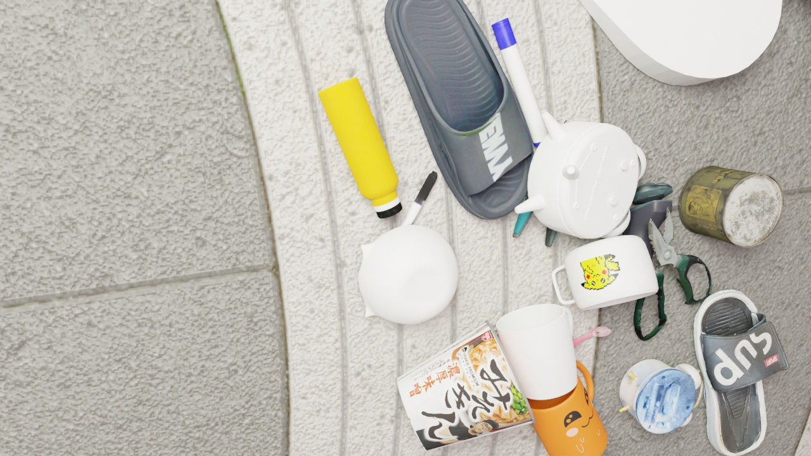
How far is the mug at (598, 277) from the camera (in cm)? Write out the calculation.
Endpoints: (552, 284), (652, 260)
Real size ≈ 12.0 cm
Size in pixels = √((652 − 552)² + (284 − 260)²) = 103 px
Focal length ≈ 580 px
Depth = focal length × real size ÷ size in pixels = 580 × 12.0 ÷ 103 = 67.6 cm
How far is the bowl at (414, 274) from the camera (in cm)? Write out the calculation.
Endpoints: (357, 276), (458, 275)
Real size ≈ 11.0 cm
Size in pixels = √((458 − 357)² + (276 − 275)²) = 101 px
Depth = focal length × real size ÷ size in pixels = 580 × 11.0 ÷ 101 = 63.2 cm
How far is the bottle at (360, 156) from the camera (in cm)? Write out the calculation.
Endpoints: (336, 84), (391, 216)
Real size ≈ 14.8 cm
Size in pixels = √((391 − 336)² + (216 − 84)²) = 143 px
Depth = focal length × real size ÷ size in pixels = 580 × 14.8 ÷ 143 = 60.0 cm
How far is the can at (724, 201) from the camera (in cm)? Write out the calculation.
Endpoints: (678, 206), (782, 206)
Real size ≈ 12.9 cm
Size in pixels = 782 − 678 = 104 px
Depth = focal length × real size ÷ size in pixels = 580 × 12.9 ÷ 104 = 71.9 cm
